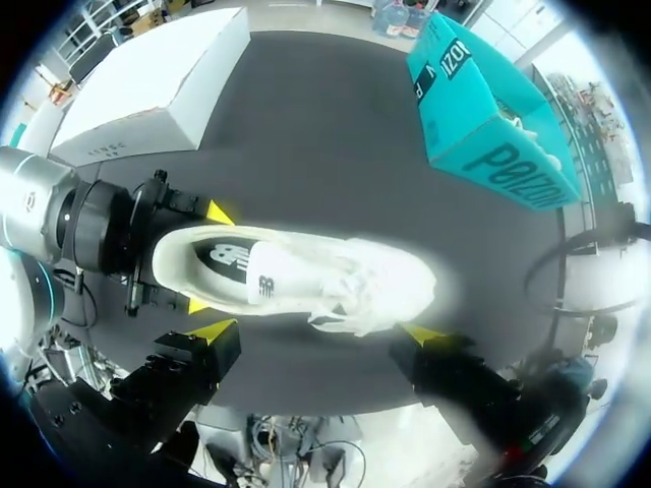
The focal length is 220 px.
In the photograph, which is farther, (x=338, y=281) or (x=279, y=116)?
(x=279, y=116)

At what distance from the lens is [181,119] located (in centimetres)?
18.8

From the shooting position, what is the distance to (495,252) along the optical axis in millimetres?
294

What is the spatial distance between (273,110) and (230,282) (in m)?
0.243

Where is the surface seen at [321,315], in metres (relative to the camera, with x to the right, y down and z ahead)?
(0.003, 0.064, 0.188)

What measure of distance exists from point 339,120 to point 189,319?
344 millimetres

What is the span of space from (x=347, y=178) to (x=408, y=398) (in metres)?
0.350

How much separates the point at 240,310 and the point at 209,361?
10.3cm

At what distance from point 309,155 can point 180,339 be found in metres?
0.255

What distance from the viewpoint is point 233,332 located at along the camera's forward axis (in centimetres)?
9.9

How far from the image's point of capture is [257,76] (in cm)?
26.6

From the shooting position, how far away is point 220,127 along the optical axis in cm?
25.4

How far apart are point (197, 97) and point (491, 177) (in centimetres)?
46.1

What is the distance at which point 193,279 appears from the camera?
180 millimetres

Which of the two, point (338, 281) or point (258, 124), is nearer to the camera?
point (338, 281)

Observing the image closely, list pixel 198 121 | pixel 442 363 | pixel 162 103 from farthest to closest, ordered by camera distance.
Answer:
pixel 198 121
pixel 162 103
pixel 442 363

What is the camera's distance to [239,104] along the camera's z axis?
10.20 inches

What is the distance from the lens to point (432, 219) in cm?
28.0

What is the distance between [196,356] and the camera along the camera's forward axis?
6.4 centimetres

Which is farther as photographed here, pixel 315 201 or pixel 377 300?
pixel 315 201

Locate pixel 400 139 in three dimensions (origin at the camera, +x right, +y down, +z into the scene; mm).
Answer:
(124, -161, 283)

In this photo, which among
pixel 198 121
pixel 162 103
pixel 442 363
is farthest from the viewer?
pixel 198 121

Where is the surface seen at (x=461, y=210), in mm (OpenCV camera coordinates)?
(229, -55, 288)
